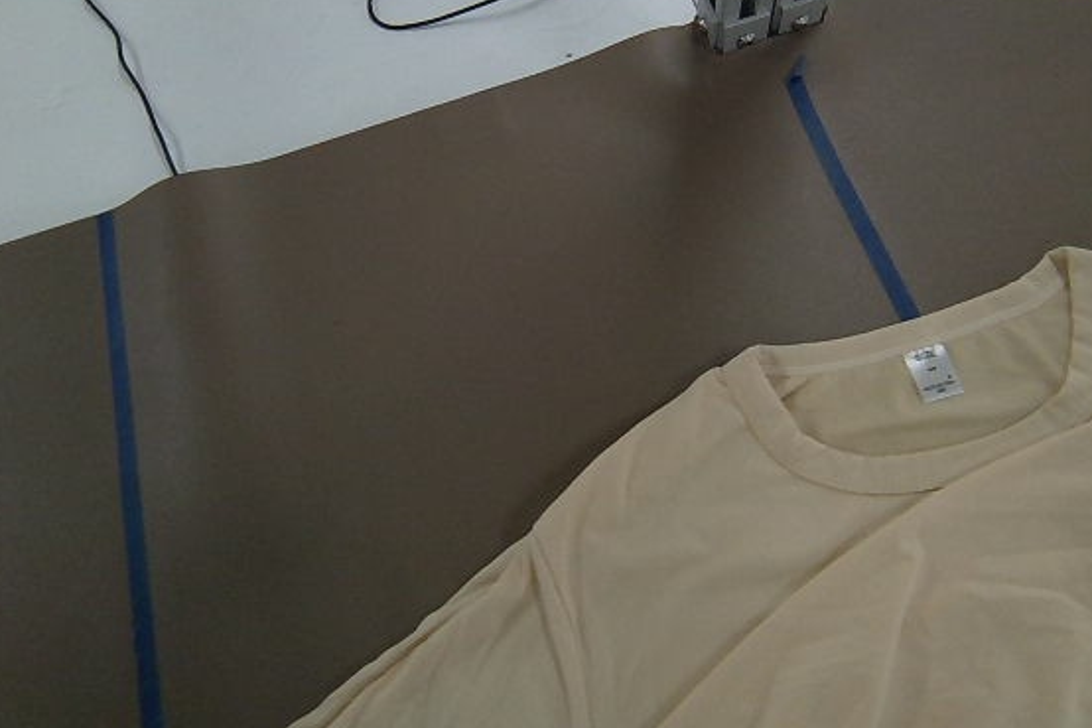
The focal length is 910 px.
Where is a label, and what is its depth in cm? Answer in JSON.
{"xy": [931, 367], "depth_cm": 43.5}
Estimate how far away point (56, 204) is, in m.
0.670
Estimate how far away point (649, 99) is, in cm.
51.5
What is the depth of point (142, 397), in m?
0.482
